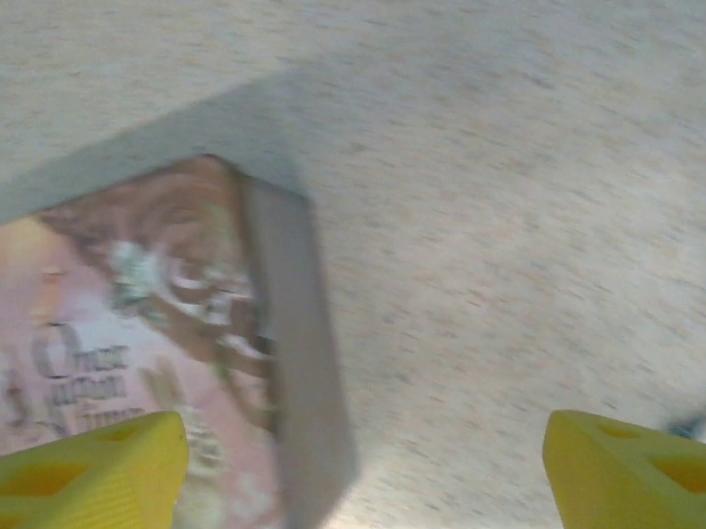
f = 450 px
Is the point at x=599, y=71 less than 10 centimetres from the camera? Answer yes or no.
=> No.
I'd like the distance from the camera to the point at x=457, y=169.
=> 23 centimetres, roughly.
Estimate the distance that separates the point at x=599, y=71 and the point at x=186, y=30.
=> I'd say 25 centimetres.
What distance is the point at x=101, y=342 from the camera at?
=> I'd say 20 centimetres.
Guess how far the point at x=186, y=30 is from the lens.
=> The depth is 30 centimetres.
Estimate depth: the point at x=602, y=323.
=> 21 centimetres.
